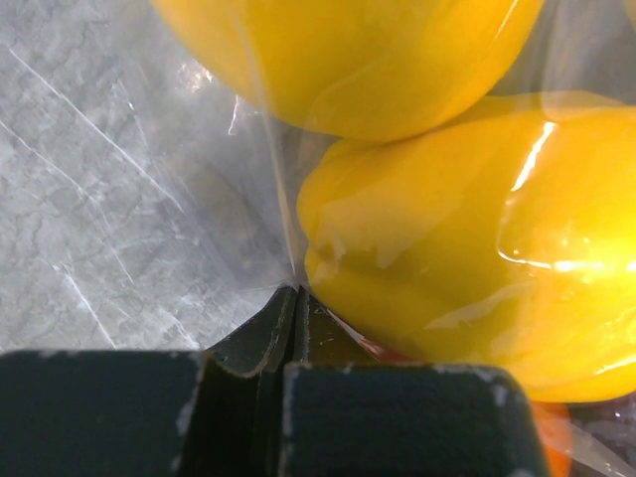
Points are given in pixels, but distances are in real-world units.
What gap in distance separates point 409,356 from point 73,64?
0.135 m

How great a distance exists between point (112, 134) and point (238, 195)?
4.6cm

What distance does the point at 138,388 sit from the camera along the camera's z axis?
3.2 centimetres

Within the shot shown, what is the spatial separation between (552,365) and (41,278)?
0.607ft

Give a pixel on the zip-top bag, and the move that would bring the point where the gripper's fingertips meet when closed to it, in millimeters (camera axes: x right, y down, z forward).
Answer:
(270,224), offset (-11, -24, -3)

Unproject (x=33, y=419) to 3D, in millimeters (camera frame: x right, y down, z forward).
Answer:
(-22, 14, 30)

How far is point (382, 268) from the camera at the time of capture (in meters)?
0.108

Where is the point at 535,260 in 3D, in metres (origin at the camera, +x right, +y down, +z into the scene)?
(0.052, 0.005, 0.092)

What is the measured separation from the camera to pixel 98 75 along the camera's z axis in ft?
0.394

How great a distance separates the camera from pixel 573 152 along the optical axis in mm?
90

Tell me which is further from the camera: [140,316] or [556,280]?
[140,316]

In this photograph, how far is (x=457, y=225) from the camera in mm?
96

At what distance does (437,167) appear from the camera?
9.8 centimetres

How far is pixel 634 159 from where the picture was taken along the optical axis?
87mm

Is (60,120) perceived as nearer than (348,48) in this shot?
No

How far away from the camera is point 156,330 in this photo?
0.171 meters

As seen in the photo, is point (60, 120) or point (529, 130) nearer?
point (529, 130)

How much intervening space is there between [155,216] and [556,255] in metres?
0.128
